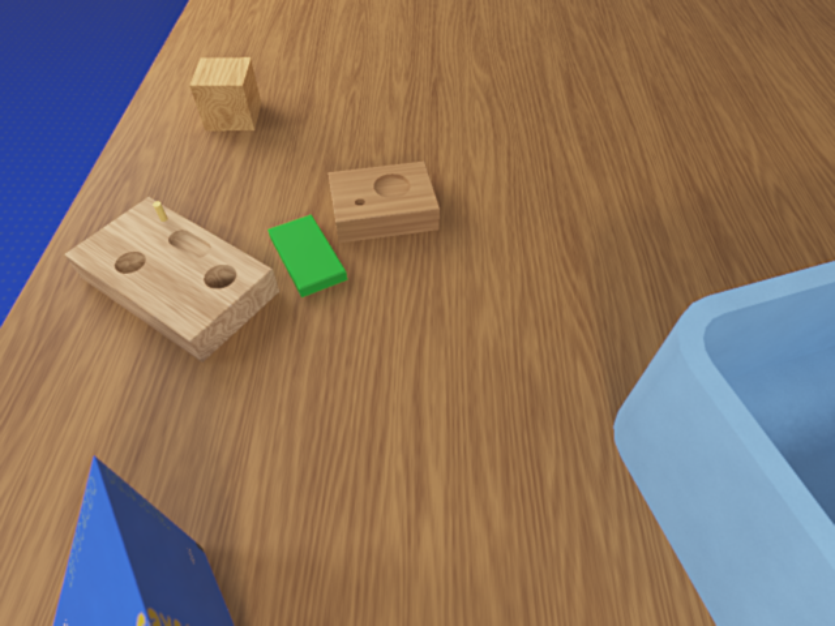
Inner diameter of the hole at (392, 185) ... 2.3 cm
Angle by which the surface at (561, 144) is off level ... 0°
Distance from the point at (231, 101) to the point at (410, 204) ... 15.9 cm
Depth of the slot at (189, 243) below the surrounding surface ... 0.4 cm
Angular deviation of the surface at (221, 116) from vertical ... 0°
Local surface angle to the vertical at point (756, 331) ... 0°
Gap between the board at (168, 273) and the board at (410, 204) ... 4.9 cm
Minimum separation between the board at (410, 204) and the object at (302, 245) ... 0.7 cm
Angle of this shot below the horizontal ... 53°
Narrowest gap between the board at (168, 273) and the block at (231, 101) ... 9.3 cm
